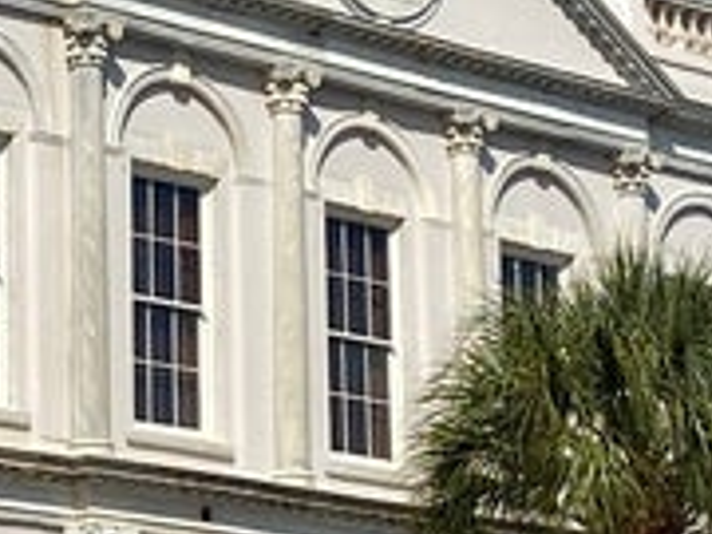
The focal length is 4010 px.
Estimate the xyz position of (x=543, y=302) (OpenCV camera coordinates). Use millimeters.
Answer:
(1521, 289, 32961)

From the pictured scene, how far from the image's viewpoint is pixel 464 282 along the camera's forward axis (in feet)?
130

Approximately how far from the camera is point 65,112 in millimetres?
36156

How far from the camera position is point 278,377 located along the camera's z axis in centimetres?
3743

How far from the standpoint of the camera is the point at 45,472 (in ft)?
114

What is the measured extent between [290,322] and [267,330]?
0.24 meters

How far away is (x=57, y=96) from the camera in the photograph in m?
36.1

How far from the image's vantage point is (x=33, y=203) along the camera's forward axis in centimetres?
3576

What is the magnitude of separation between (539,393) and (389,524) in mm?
6670

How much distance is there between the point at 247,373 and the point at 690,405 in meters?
7.04

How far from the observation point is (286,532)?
36.9 meters

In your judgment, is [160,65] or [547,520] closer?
[547,520]

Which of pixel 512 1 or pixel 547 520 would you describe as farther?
pixel 512 1

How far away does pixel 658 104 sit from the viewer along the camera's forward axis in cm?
4224

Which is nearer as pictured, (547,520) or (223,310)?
(547,520)

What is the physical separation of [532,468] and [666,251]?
37.2 ft

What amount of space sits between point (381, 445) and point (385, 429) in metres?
0.17

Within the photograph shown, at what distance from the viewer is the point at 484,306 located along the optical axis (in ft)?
129

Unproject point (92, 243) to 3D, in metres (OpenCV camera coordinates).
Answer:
(-2.34, -0.21, 35.82)

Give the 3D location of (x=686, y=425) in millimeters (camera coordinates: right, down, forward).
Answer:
(2511, 1208, 31056)

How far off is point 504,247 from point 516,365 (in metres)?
8.86
